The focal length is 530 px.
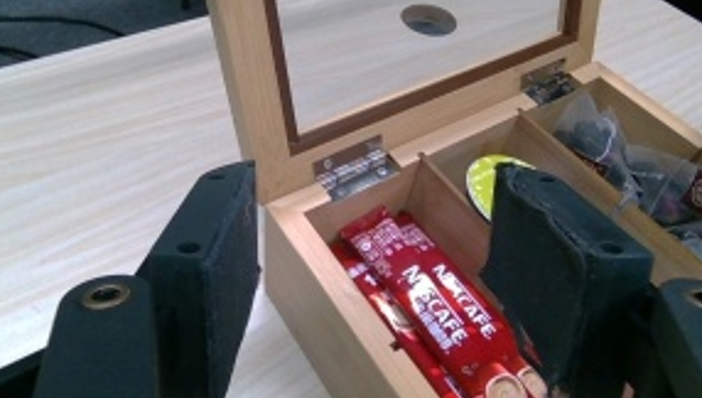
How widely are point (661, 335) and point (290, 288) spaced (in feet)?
0.610

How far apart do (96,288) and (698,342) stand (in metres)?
0.074

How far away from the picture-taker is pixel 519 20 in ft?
0.953

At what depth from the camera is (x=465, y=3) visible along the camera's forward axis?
10.52 inches

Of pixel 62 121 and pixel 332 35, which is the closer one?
pixel 332 35

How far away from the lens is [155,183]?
1.050 ft

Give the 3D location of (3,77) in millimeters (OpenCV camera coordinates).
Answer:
(-245, -86, 362)

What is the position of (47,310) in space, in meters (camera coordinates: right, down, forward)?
(-0.152, 0.056, 0.262)

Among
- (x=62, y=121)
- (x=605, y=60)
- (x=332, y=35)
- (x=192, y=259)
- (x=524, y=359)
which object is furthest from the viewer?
(x=605, y=60)

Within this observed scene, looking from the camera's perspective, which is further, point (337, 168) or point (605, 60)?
point (605, 60)

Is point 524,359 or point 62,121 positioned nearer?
point 524,359

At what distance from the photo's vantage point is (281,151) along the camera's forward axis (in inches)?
8.76

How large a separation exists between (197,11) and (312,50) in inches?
56.18

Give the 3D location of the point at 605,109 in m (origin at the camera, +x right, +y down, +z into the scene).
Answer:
(0.151, -0.053, 0.319)

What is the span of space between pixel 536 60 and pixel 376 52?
0.339 feet

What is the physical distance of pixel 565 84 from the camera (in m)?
0.309

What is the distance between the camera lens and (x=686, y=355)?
6.3 centimetres

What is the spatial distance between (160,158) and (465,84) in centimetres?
19.1

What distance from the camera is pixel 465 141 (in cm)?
26.9

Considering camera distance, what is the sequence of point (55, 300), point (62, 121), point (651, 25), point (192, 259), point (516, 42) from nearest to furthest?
1. point (192, 259)
2. point (55, 300)
3. point (516, 42)
4. point (62, 121)
5. point (651, 25)

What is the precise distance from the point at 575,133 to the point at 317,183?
0.146 metres

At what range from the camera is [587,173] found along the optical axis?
0.264 m

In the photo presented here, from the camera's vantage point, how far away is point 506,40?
28.9 centimetres
